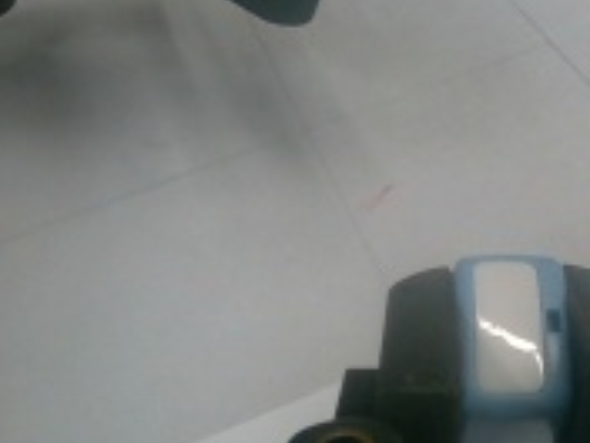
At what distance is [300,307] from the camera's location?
0.666 ft

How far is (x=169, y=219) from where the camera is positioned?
23.7 centimetres

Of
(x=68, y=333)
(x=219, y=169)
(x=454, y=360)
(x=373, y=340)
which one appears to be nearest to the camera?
(x=454, y=360)

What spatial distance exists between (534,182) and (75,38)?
19.5cm

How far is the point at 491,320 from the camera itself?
8.8cm

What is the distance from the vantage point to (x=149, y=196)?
0.806 feet

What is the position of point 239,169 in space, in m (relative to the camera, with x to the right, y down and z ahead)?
(-0.016, -0.016, 0.245)

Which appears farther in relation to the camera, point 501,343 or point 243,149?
point 243,149

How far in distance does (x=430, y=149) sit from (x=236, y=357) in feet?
0.29

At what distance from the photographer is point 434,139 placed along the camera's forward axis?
9.19 inches

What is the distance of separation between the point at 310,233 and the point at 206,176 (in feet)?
0.15

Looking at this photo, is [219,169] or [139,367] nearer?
[139,367]

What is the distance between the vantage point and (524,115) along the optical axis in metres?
0.23

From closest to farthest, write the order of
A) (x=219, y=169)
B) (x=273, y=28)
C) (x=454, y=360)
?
1. (x=454, y=360)
2. (x=219, y=169)
3. (x=273, y=28)

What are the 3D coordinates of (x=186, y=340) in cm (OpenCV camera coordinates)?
(-2.9, 3.3, 20.5)

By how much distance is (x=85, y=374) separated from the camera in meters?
0.21

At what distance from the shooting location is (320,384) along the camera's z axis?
0.19 metres

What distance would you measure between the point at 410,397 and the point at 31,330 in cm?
17.0

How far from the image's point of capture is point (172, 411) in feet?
0.63

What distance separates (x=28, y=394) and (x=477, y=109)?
0.16 m

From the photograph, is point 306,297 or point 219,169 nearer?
point 306,297

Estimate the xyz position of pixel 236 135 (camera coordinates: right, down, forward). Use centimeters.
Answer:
(-1.8, -2.8, 25.6)

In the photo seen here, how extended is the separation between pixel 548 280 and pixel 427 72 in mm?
178
